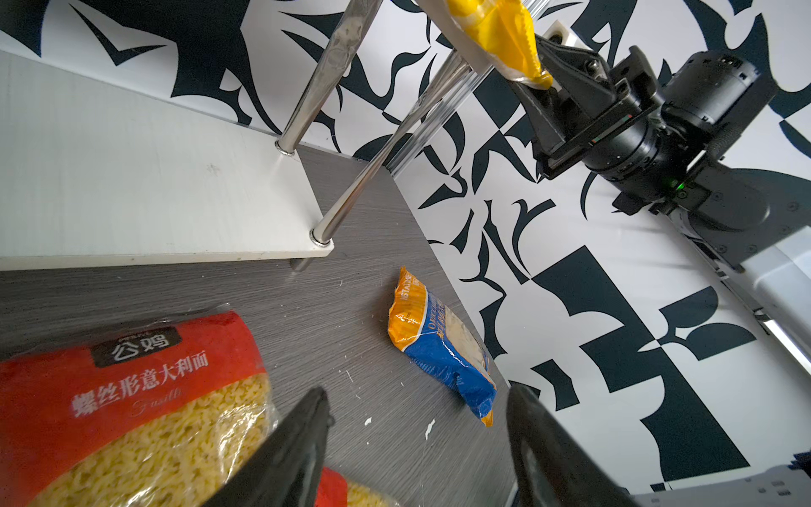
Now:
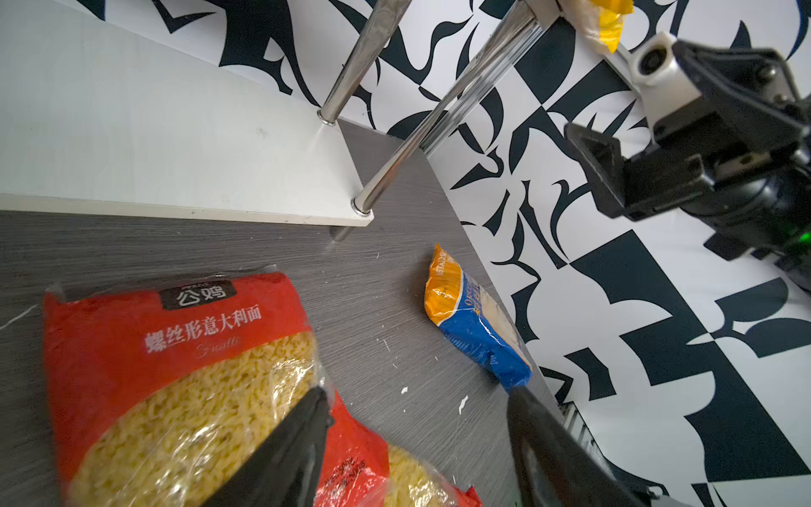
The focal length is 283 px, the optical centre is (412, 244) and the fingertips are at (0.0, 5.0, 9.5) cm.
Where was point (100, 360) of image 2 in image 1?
[18, 431]
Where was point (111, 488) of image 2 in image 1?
out of view
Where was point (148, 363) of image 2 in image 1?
[74, 428]
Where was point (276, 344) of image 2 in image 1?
[224, 391]
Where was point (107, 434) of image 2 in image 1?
out of view
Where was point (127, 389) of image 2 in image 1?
[49, 460]
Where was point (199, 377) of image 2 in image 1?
[135, 437]
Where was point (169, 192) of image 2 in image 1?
[104, 239]
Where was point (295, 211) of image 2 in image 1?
[248, 248]
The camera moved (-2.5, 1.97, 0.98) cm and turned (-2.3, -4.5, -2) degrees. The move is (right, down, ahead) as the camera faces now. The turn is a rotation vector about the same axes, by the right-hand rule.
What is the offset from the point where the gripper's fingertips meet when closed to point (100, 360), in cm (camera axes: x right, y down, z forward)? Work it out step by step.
Same point in image 1: (18, 431)
Lens distortion: small, but non-square pixels can throw off triangulation
Depth ≈ 17.7 cm
Right of the camera ≈ -19.6 cm
Down from the camera ≈ 6.8 cm
Offset = (right, down, depth) − fingertips = (-19.6, 6.8, 17.7) − (0.0, 5.0, 9.5) = (-19.6, 1.8, 8.2) cm
Would closing now pinch that exact spot? no
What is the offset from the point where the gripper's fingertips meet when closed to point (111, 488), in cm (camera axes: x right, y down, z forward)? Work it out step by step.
Same point in image 1: out of view, so can't triangulate
Depth ≈ 15.6 cm
Right of the camera ≈ -16.6 cm
Down from the camera ≈ 12.6 cm
Offset = (right, down, depth) − fingertips = (-16.6, 12.6, 15.6) − (0.0, 5.0, 9.5) = (-16.6, 7.6, 6.1) cm
Would closing now pinch that exact spot? no
